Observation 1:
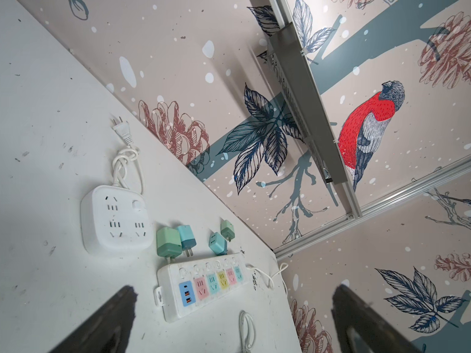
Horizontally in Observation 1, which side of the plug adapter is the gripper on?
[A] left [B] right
B
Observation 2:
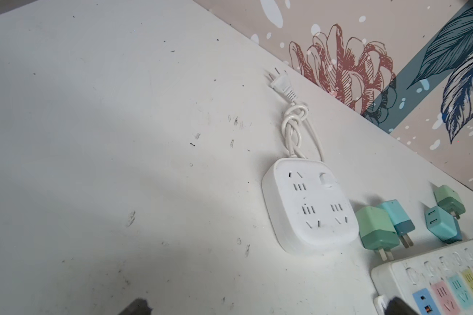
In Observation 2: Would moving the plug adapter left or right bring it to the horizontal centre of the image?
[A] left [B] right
A
